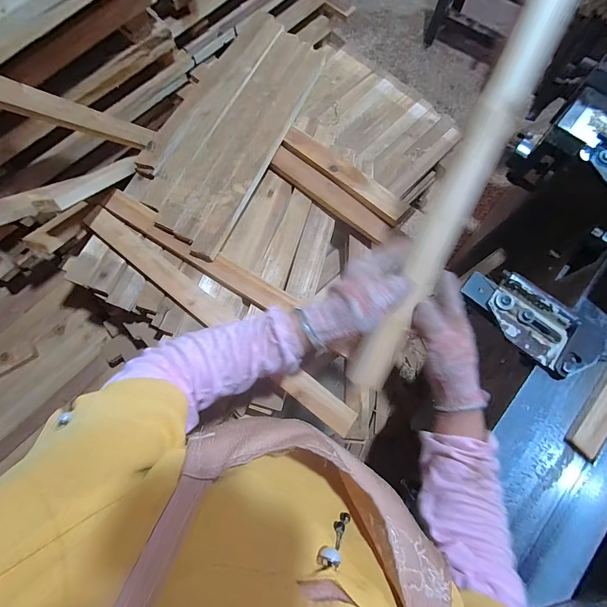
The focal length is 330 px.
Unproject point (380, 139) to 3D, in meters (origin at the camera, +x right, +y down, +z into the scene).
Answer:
(0.210, -0.446, 0.891)

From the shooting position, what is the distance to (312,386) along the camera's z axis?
0.513 meters

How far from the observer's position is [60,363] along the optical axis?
2.522 feet

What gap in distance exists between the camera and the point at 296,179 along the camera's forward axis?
61.2 centimetres

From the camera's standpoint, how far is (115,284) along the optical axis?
57.0 centimetres

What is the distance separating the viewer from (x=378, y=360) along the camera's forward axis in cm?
42.9

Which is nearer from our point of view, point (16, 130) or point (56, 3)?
point (56, 3)

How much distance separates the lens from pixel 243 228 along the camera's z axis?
60.8 centimetres

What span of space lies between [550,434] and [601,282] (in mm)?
295

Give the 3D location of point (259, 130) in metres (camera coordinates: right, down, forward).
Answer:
(-0.083, -0.325, 0.617)

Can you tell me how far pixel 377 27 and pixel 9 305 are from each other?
7.317 feet

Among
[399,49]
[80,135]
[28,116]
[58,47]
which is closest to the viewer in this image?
[58,47]

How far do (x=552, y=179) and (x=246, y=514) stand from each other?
98.4cm

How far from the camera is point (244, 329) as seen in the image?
379 millimetres

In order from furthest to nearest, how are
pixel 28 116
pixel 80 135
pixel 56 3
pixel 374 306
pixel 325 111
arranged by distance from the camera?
1. pixel 325 111
2. pixel 80 135
3. pixel 28 116
4. pixel 56 3
5. pixel 374 306

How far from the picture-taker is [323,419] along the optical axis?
0.491 m

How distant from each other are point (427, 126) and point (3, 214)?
3.226ft

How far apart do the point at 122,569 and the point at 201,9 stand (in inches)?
35.48

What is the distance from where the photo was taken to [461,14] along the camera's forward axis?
167.4 cm

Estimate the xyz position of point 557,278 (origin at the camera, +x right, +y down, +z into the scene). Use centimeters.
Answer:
(59.2, -5.7, 76.2)

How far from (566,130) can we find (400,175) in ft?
1.178

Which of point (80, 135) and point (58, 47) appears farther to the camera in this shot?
point (80, 135)

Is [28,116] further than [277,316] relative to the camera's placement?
Yes
